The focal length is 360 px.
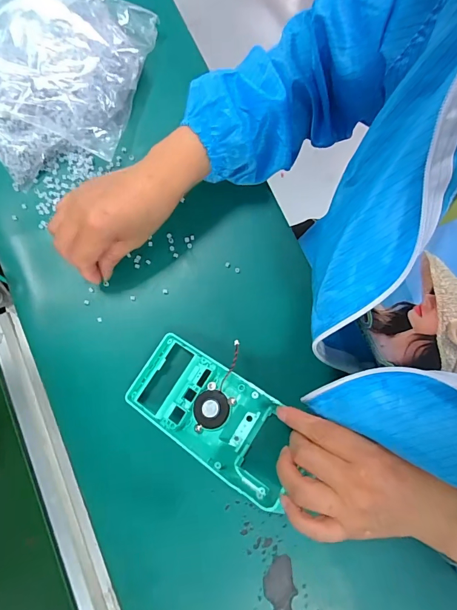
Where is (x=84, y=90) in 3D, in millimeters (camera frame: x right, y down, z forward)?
(-155, -231, 390)

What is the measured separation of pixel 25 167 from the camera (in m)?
0.398

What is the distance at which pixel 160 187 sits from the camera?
329 mm

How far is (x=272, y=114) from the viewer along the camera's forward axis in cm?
32.9

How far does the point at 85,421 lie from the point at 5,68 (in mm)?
380

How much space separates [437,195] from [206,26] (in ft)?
5.001

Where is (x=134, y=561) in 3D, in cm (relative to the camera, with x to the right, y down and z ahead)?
(-8.9, 24.2, 34.2)

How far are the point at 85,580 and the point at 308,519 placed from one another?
23.7 cm

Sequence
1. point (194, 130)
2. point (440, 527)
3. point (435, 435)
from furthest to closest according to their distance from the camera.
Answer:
point (194, 130)
point (440, 527)
point (435, 435)

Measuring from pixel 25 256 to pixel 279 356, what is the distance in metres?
0.286

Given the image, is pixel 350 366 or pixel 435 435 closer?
pixel 435 435

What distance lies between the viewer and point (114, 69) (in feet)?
1.300

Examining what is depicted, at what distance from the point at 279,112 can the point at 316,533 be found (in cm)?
34.6

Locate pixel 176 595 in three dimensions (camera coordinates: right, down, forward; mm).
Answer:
(-48, 266, 332)

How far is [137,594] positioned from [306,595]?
156 mm

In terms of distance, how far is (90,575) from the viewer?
1.127 feet

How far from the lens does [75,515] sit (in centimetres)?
34.9

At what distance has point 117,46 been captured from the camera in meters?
0.401

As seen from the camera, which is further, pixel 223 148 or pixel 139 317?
pixel 139 317

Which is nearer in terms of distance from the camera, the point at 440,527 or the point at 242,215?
the point at 440,527

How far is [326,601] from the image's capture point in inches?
13.18

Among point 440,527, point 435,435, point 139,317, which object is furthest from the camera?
point 139,317

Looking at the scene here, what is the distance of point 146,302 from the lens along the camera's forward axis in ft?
1.247
